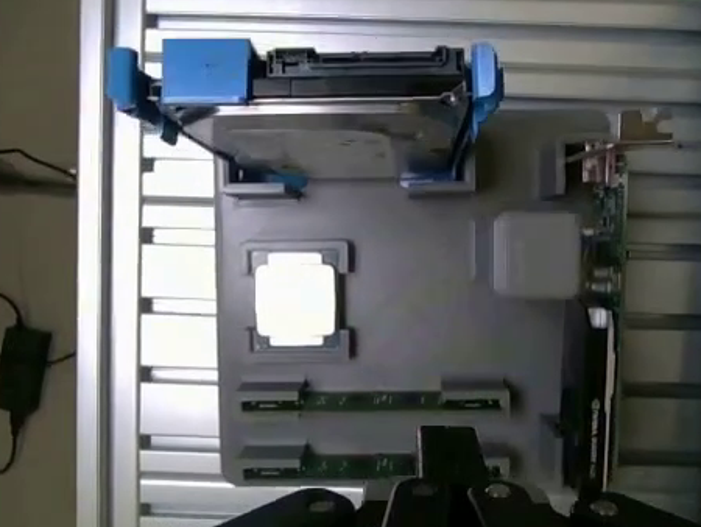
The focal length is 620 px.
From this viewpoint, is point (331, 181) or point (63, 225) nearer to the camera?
point (331, 181)

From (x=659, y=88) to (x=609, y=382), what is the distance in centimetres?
17.7

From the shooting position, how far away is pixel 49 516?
4.315ft

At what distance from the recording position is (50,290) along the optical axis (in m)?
1.287

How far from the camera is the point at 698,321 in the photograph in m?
0.330

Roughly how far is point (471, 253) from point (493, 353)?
5.6 cm

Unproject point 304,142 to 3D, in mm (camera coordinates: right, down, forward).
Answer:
(-17, -46, 239)

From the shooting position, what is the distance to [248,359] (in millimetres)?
342

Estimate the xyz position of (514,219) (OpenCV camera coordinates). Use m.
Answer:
(0.053, -0.014, 0.195)

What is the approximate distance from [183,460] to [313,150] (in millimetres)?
209

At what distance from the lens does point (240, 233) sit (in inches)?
13.56

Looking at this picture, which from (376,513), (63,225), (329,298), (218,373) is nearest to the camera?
(376,513)

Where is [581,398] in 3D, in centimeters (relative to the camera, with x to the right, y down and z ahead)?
(10.2, 6.0, 26.2)

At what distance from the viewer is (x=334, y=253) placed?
12.99 inches

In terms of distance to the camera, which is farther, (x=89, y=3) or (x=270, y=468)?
(x=89, y=3)

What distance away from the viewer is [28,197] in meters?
1.288

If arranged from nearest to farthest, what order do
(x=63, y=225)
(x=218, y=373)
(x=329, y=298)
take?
(x=329, y=298)
(x=218, y=373)
(x=63, y=225)

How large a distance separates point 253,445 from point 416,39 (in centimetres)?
24.5

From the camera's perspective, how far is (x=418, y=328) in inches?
13.20

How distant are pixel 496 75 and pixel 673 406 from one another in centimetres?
25.2

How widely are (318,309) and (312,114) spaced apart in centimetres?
15.0

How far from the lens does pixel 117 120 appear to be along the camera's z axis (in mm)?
364

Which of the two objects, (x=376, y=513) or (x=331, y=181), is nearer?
(x=376, y=513)
